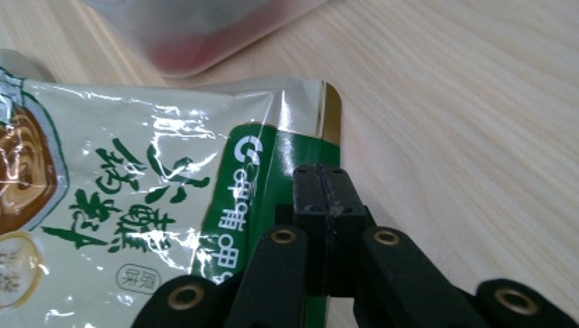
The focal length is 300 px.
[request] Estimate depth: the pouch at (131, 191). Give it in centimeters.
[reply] 10.7 centimeters
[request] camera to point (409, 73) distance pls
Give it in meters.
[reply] 0.150 meters
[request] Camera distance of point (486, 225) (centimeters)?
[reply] 12.1 centimeters
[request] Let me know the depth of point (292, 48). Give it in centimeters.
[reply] 15.8 centimeters
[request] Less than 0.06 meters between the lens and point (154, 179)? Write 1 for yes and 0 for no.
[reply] 0
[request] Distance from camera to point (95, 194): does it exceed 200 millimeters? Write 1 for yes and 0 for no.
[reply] 0
